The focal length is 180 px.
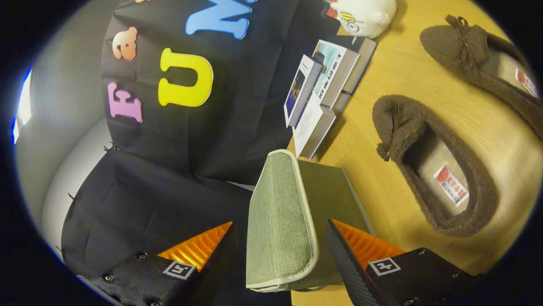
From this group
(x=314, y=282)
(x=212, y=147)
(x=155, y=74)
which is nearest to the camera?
(x=314, y=282)

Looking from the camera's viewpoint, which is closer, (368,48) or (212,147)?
(368,48)

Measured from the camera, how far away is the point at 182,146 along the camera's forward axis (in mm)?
1009

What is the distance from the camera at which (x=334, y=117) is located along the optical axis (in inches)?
15.39

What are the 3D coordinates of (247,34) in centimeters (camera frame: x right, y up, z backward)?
(-11.0, 56.5, -60.6)

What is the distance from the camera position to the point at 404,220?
0.195m

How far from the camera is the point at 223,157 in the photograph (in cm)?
105.6

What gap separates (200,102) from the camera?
831 mm

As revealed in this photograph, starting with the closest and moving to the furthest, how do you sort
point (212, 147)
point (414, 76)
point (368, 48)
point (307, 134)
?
1. point (414, 76)
2. point (368, 48)
3. point (307, 134)
4. point (212, 147)

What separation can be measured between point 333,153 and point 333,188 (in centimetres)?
15.3

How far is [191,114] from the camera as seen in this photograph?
2.873ft

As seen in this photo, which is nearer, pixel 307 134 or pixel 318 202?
pixel 318 202

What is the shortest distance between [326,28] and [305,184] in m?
0.720

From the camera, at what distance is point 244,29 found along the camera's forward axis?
58.7cm

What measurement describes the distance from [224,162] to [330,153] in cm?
77.1

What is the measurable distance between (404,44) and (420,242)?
384mm

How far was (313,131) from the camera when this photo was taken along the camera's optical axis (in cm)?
42.6

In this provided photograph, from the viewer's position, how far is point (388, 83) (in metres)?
0.271

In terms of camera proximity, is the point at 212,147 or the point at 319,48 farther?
the point at 212,147

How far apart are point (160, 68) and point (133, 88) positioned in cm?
25.2

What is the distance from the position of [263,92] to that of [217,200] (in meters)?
0.715

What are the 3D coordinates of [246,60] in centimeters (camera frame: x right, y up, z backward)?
(-11.3, 45.8, -69.1)

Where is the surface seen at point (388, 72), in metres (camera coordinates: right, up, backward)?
(0.225, 0.183, -0.268)
